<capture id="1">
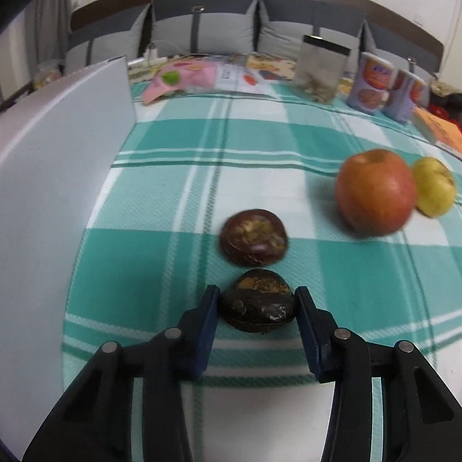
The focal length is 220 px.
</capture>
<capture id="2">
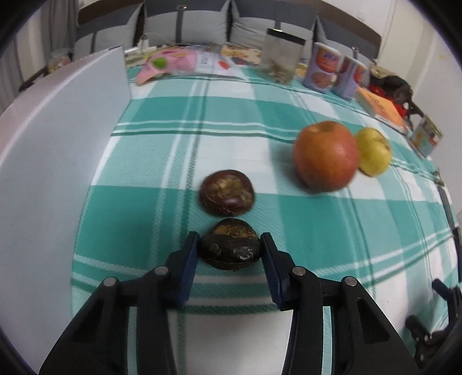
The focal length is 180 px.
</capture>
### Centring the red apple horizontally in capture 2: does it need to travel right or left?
left

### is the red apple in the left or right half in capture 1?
right

